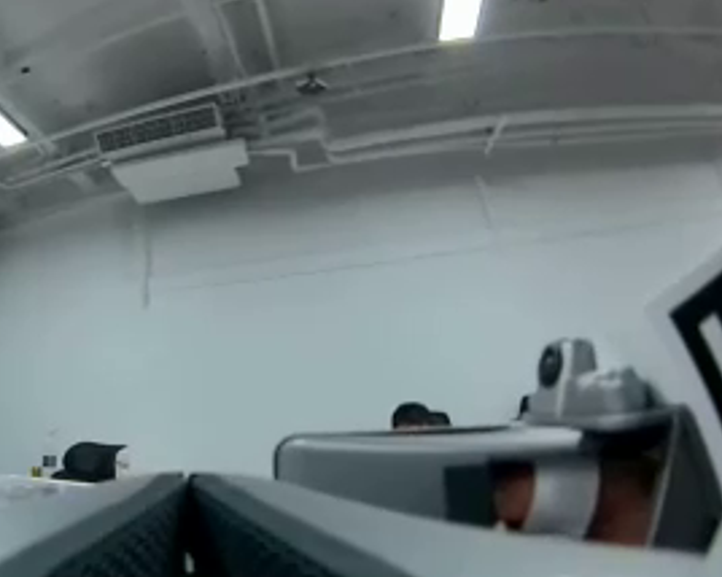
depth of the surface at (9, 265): 2.67 m
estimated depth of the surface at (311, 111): 2.58 m
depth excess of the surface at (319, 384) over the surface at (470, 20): 0.88 m
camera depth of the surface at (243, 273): 2.88 m
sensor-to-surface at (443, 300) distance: 2.96 m
